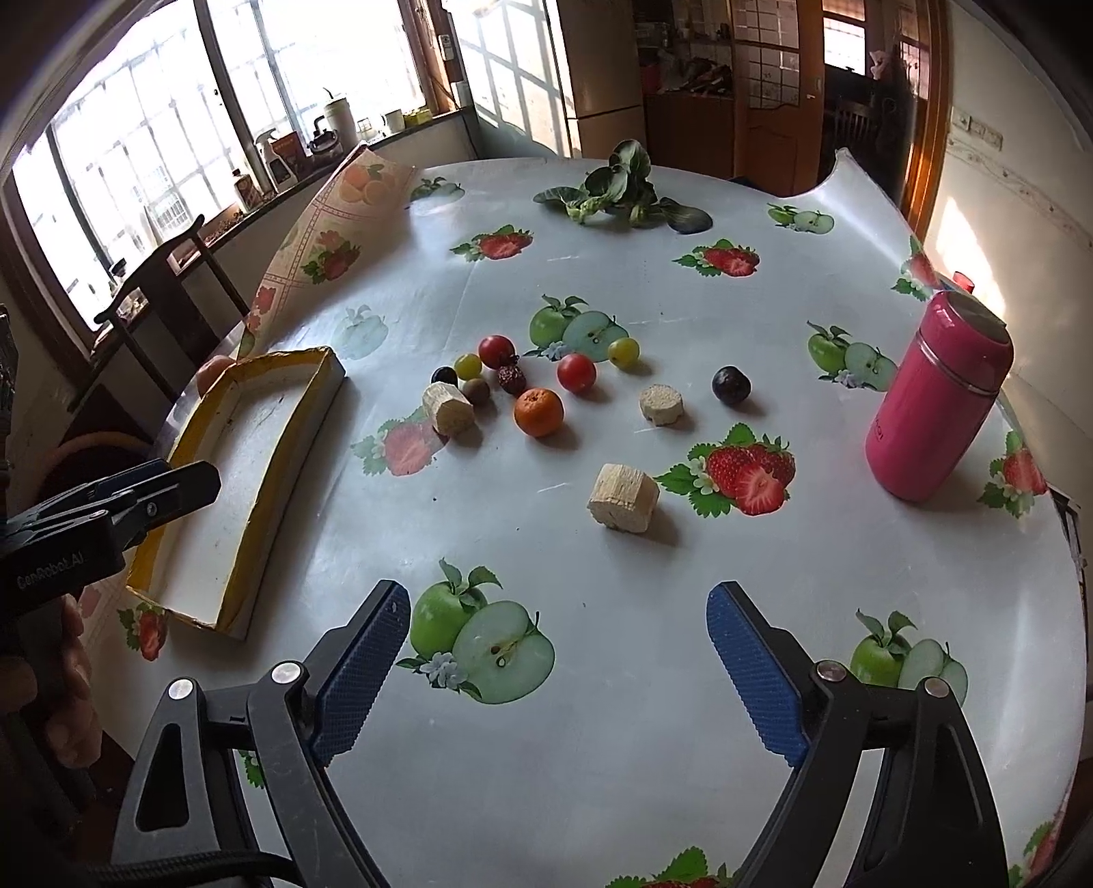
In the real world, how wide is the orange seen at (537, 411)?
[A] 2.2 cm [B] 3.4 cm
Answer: B
